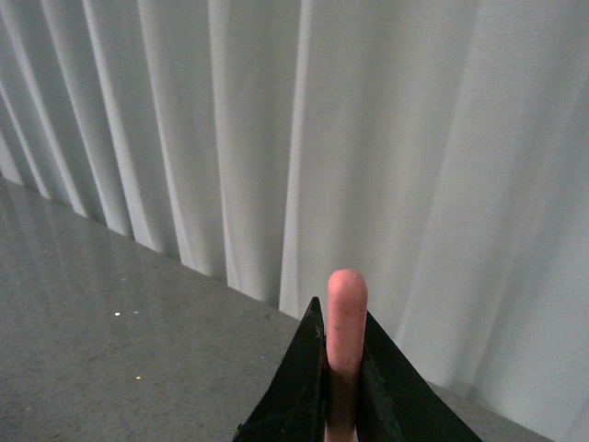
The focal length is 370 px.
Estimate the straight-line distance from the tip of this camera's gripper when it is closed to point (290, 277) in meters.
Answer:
0.489

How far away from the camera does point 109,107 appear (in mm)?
658

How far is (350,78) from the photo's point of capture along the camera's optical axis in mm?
415

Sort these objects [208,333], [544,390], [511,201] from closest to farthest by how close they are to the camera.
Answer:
[511,201] → [544,390] → [208,333]

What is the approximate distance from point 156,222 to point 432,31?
2.018ft

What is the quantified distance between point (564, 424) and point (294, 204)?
41.9cm

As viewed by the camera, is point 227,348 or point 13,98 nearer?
point 227,348

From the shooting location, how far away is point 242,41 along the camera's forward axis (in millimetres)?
462

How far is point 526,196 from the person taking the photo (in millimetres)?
377

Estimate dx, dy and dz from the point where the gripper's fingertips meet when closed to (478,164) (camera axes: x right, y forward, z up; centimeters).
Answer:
(17.5, 26.3, 8.4)

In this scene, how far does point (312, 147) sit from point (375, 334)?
0.398 metres

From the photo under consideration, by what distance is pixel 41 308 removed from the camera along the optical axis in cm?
63.2

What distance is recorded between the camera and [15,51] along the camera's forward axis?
770 mm

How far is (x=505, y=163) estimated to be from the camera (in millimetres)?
356

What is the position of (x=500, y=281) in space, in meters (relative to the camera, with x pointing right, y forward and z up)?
(0.245, 0.434, -0.066)

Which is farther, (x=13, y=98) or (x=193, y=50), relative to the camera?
(x=13, y=98)

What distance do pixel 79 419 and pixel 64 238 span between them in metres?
0.507

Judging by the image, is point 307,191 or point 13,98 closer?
point 307,191

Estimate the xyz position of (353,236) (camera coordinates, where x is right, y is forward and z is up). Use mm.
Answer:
(84, 520, -15)

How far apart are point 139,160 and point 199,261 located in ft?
0.737

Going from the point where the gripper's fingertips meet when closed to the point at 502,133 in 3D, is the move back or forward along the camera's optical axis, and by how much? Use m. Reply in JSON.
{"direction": "forward", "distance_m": 0.245}

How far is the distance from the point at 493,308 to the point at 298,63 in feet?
1.255

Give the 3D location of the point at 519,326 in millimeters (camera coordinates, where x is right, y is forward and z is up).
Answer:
(268, 433, -120)

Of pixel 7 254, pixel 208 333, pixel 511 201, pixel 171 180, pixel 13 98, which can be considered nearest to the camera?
pixel 511 201

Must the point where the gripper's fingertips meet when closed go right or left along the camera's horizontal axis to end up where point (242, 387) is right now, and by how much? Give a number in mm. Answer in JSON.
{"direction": "left", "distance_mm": 80}

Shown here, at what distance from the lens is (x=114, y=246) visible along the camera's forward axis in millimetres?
805

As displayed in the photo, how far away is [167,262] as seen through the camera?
0.750 metres
